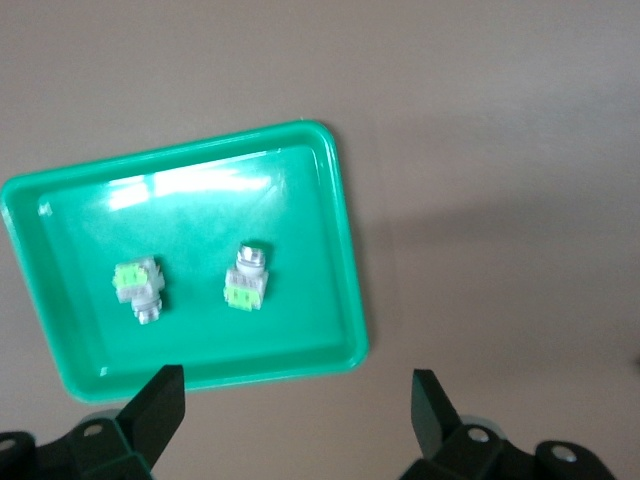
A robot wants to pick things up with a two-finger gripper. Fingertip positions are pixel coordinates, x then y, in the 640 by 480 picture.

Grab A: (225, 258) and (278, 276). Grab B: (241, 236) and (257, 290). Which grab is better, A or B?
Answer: A

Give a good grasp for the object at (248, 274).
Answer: [[222, 265], [279, 276]]

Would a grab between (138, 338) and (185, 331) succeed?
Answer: No

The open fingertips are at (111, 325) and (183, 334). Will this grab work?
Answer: No

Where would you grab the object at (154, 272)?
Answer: [[132, 251], [159, 323]]

